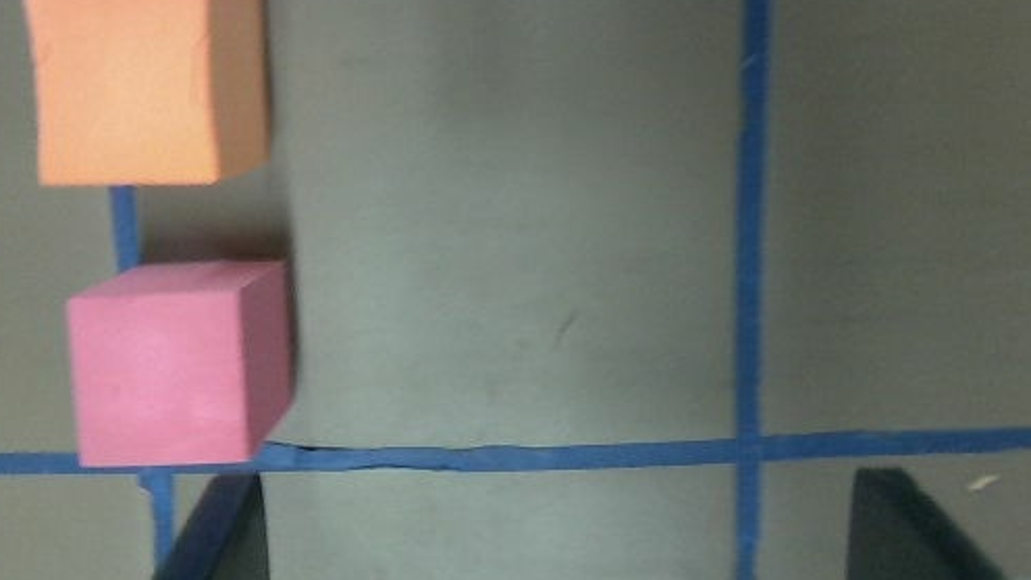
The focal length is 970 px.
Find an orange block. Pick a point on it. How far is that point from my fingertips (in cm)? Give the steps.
Where the fingertips would meet: at (556, 486), depth ≈ 15.9 cm
Orange block: at (148, 65), depth ≈ 29.7 cm
Forward = object depth − fingertip depth = 29.7 − 15.9 = 13.8 cm
Right of the fingertips ≈ -11.5 cm
Down from the fingertips ≈ -9.5 cm
Distance = √(forward² + right² + down²) = √(13.8² + (-11.5)² + (-9.5)²) = 20.3 cm
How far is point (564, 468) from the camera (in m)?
0.378
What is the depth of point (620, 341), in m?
0.367
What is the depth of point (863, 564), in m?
0.139
